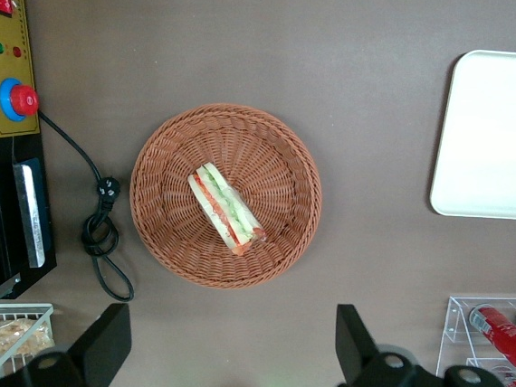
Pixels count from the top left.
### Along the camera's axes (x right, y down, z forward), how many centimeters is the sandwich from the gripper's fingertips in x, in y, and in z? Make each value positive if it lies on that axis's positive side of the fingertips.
(-3.9, -3.5, 34.1)

